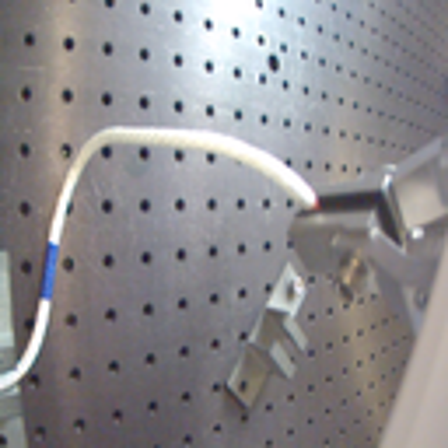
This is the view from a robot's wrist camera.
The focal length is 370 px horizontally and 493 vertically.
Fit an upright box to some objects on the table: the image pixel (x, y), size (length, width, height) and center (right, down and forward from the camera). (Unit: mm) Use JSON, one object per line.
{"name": "silver metal bracket", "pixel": [264, 355], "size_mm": [89, 37, 29], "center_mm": [43, 68, 273]}

